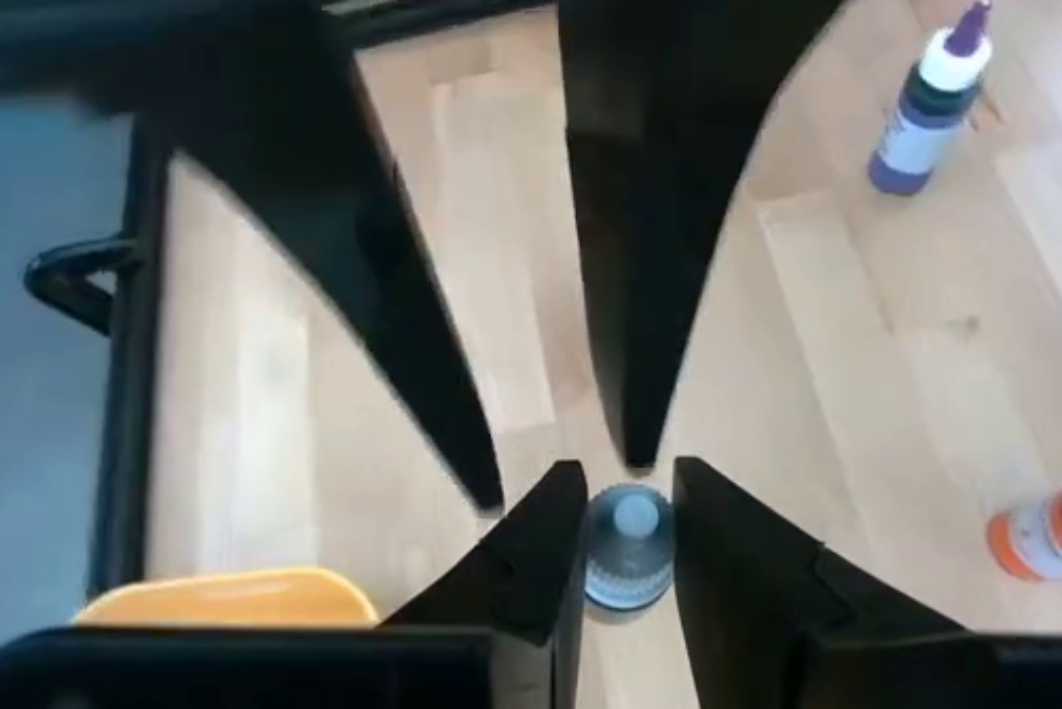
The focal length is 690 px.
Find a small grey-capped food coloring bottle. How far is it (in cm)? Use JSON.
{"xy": [625, 553], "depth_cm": 9.5}
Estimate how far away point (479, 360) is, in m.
0.399
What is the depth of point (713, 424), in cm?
36.7
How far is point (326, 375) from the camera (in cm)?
40.8
